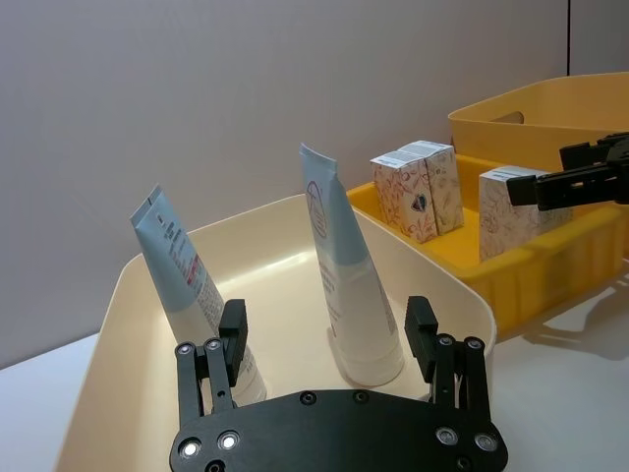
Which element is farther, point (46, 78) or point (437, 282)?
point (46, 78)

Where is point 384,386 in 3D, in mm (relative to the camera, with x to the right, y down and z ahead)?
(53, 110, 285)

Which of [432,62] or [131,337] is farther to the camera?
[432,62]

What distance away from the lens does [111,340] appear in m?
0.317

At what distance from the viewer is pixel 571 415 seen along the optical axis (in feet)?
0.767

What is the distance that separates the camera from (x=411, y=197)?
0.425m

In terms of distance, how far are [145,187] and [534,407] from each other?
1.369 feet

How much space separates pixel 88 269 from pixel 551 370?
46.7cm

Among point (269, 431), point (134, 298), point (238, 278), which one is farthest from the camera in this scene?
point (238, 278)

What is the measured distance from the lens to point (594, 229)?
0.280m

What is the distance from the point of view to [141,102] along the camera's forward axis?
40.7 centimetres

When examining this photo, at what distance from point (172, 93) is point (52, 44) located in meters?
0.113

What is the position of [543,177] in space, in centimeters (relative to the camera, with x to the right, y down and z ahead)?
(13.9, -3.7, 23.3)

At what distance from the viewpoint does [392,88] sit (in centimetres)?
48.5

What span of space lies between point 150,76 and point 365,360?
0.353 meters

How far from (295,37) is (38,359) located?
473mm

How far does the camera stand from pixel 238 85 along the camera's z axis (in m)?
0.430

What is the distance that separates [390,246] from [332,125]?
21.0cm

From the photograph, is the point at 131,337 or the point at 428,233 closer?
the point at 131,337

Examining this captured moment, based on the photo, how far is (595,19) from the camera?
0.534 m

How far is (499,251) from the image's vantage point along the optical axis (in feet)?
1.117

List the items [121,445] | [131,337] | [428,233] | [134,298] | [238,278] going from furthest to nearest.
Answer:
[238,278] → [428,233] → [134,298] → [131,337] → [121,445]

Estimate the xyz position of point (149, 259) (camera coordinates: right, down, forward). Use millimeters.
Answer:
(-94, 12, 221)
